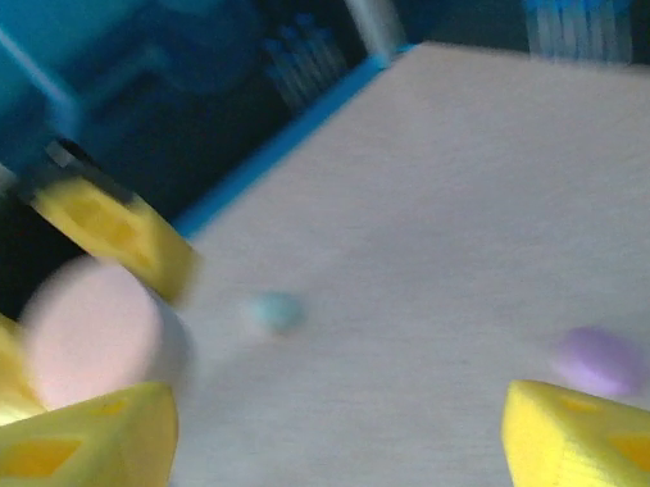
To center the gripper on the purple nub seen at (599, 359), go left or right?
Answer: Right.
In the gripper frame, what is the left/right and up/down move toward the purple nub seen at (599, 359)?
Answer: Right: 7.9 in, then down: 7.4 in.
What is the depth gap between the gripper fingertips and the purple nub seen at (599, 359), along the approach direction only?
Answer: 8.8 in.
